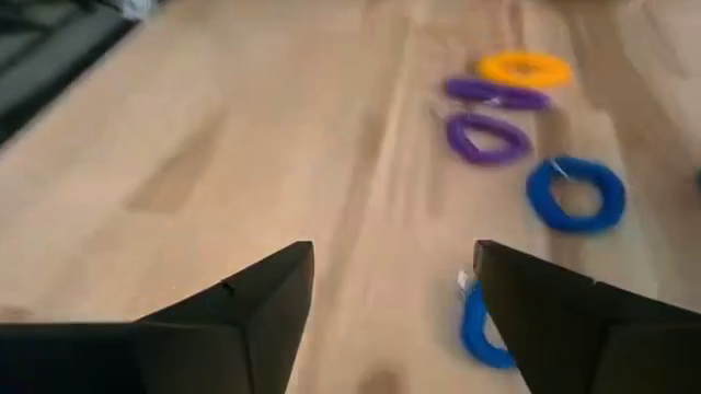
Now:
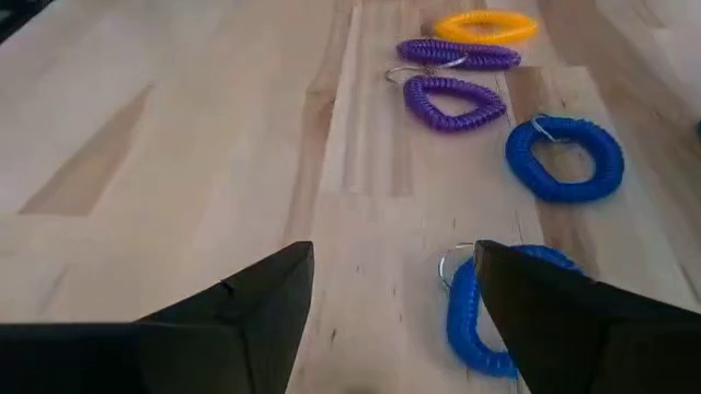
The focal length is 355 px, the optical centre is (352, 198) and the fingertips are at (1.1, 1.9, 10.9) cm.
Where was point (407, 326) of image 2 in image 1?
[427, 326]
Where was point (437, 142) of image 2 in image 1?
[470, 173]
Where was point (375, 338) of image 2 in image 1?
[402, 336]
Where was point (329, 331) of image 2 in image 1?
[363, 328]
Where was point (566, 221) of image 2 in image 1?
[571, 251]
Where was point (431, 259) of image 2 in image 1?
[451, 273]
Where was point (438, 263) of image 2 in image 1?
[457, 275]
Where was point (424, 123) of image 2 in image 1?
[460, 155]
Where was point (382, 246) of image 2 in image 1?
[414, 261]
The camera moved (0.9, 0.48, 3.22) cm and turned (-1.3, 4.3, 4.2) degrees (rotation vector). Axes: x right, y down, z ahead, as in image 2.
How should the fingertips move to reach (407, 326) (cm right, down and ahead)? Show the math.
Match in image 1: (427, 326)
Lens distortion: small
Without the rotation = (427, 326) rotated by (1.3, -4.3, -4.2) degrees = (408, 311)
Shift in y = 311 − 326 = -15 px
Pixels from centre = 311 − 198 = 113 px
Depth = (focal length × move down − pixels from centre × move ahead) ÷ shift = (355 × 0.48 − 113 × 3.22) ÷ (-15) = (170.4 − 363.86) ÷ (-15) = -193.46 ÷ (-15) = 12.9 cm
Right of the camera = (x − centre x) × depth ÷ focal length = (407 − 352) × 12.9 ÷ 355 = 2.0 cm
Down from the camera = (y − centre y) × depth ÷ focal length = (326 − 198) × 12.9 ÷ 355 = 4.7 cm
Offset = (right, down, depth) − fingertips = (2.0, 4.7, 12.9) − (1.1, 1.9, 10.9) = (0.9, 2.8, 2.0) cm
Between the fingers? no
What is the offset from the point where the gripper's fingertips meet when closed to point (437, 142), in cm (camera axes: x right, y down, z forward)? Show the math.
Match in image 1: (470, 173)
Lens distortion: small
Without the rotation = (470, 173) rotated by (1.3, -4.3, -4.2) degrees = (439, 158)
Shift in y = 158 − 142 = 16 px
Pixels from centre = 158 − 198 = -40 px
Depth = (focal length × move down − pixels from centre × move ahead) ÷ shift = (355 × 0.48 − (-40) × 3.22) ÷ 16 = (170.4 − (-128.8)) ÷ 16 = 299.2 ÷ 16 = 18.7 cm
Right of the camera = (x − centre x) × depth ÷ focal length = (437 − 352) × 18.7 ÷ 355 = 4.5 cm
Down from the camera = (y − centre y) × depth ÷ focal length = (142 − 198) × 18.7 ÷ 355 = -2.9 cm
Offset = (right, down, depth) − fingertips = (4.5, -2.9, 18.7) − (1.1, 1.9, 10.9) = (3.4, -4.8, 7.8) cm
Between the fingers? no
